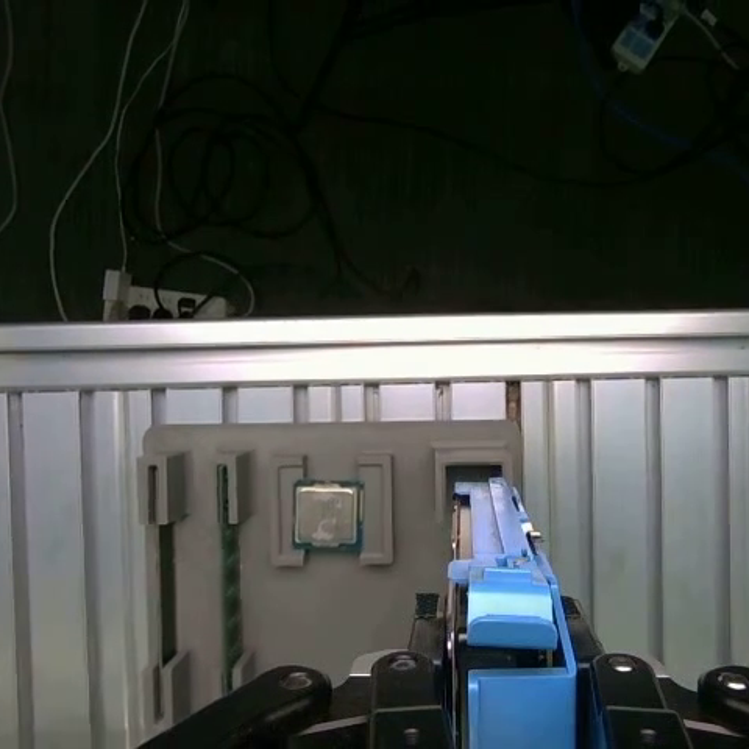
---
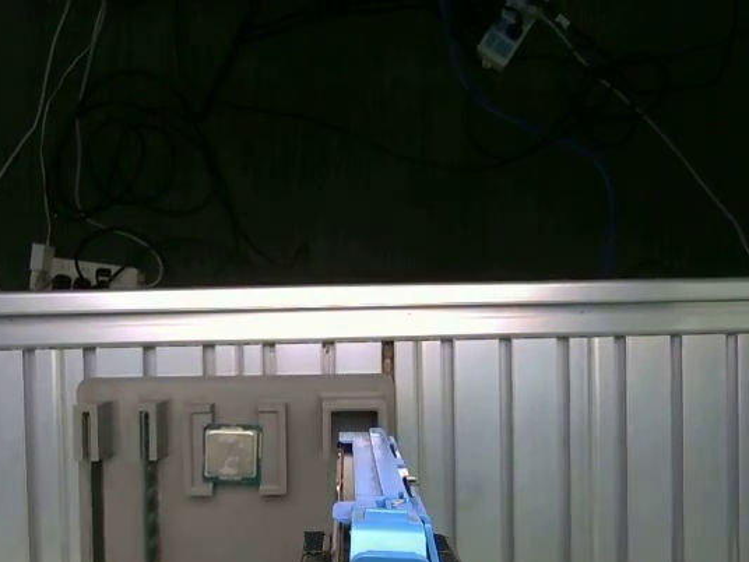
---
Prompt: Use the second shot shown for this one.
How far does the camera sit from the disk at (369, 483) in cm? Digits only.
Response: 17.6

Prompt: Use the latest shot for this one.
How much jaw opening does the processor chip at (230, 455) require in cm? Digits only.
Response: 3.6

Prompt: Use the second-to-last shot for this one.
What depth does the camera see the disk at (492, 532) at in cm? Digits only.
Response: 18.0

